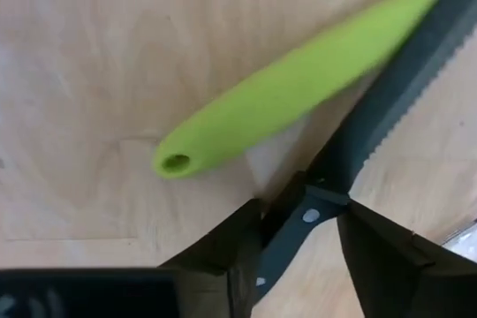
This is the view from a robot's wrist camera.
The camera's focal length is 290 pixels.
Q: To approach the green spoon at x=287, y=88 from the side facing the black-handled knife at x=393, y=97, do I come in from the left or right, in the camera view?
A: right
B: left
A: A
Q: Viewing this image upside down (turned, not mirrored), which side of the green spoon at x=287, y=88 is the black-handled knife at x=393, y=97 on, left or right?
A: right
B: left
A: B
